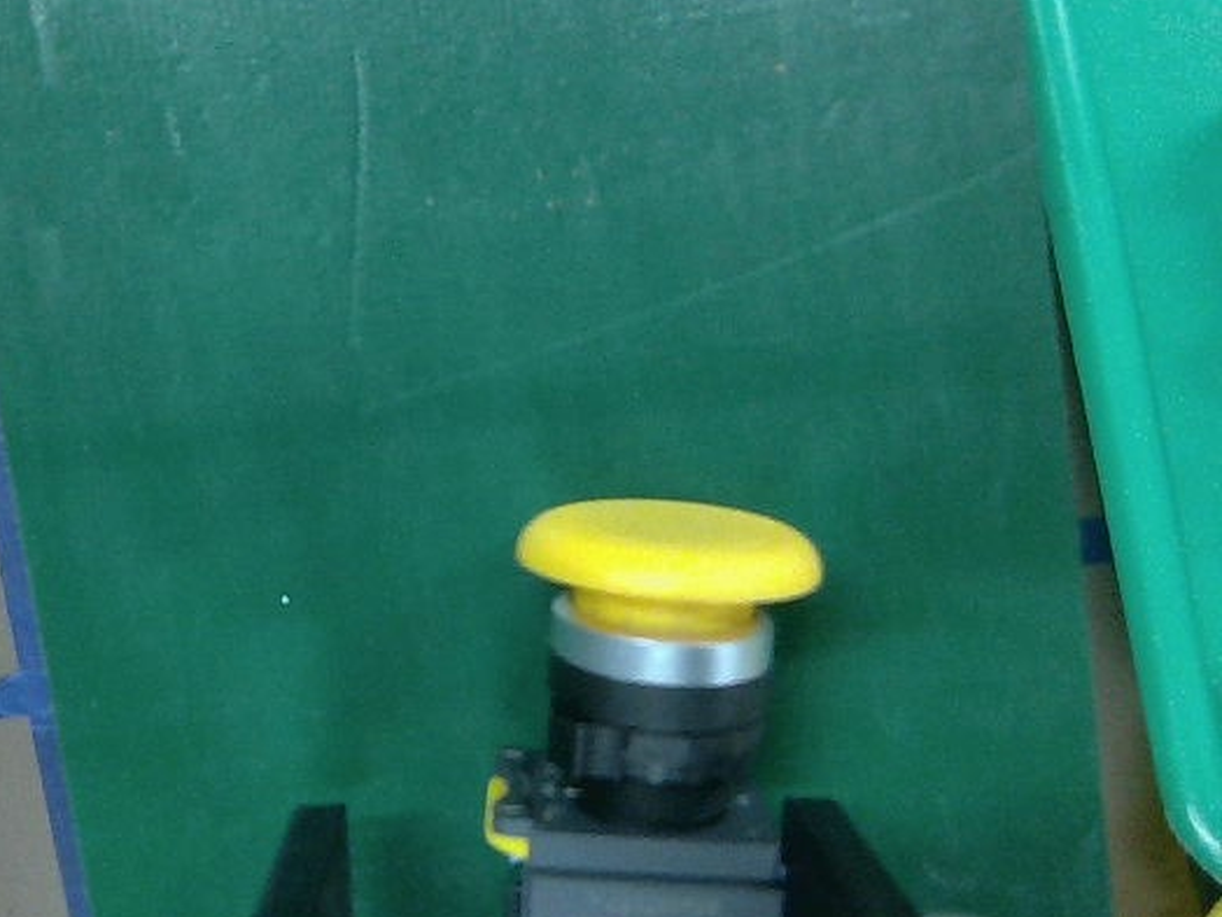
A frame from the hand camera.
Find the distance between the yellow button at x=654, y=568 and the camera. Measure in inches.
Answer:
about 5 in
